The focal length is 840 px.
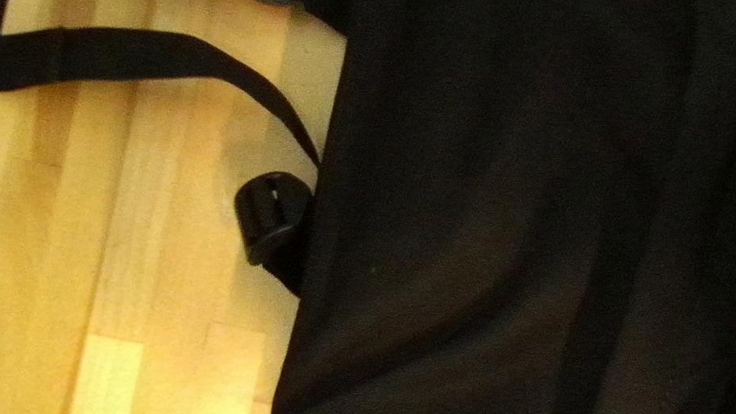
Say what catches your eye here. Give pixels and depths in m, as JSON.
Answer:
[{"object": "buckle", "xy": [275, 213], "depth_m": 0.343}]

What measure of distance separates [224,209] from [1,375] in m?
0.13

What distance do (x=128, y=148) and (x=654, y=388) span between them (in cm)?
26.9

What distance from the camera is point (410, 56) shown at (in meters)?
0.32

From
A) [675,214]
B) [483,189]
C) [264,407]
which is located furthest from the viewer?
[264,407]

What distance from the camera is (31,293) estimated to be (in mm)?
424

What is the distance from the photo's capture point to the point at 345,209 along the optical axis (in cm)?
31.9

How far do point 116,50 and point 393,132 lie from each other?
6.45 inches

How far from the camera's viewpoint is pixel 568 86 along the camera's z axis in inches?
11.84

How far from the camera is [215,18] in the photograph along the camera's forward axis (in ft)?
1.37

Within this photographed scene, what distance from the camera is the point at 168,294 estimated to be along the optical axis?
0.41 metres

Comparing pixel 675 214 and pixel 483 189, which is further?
pixel 483 189

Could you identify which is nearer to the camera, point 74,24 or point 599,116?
point 599,116

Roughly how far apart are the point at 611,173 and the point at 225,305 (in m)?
0.20

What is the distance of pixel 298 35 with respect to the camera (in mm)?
408

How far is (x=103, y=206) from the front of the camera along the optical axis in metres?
0.42

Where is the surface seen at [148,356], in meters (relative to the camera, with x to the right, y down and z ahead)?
(-0.101, 0.071, 0.411)

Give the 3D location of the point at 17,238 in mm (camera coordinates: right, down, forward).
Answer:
(-163, 16, 427)
